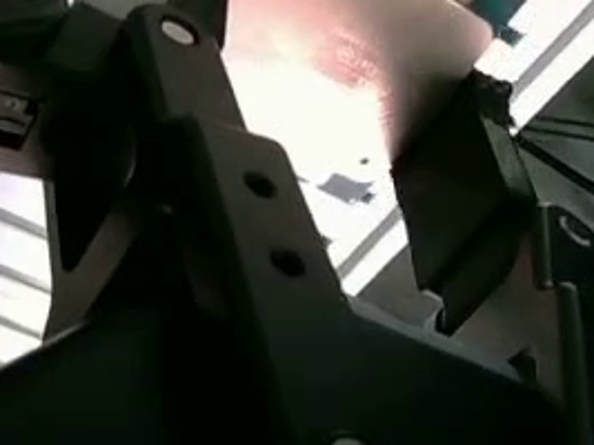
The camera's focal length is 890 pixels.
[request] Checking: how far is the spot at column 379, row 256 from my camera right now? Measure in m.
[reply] 0.520 m
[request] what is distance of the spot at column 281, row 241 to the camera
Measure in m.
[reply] 0.081 m
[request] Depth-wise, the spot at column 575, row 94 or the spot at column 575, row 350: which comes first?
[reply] the spot at column 575, row 350
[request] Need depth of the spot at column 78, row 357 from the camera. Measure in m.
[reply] 0.072 m
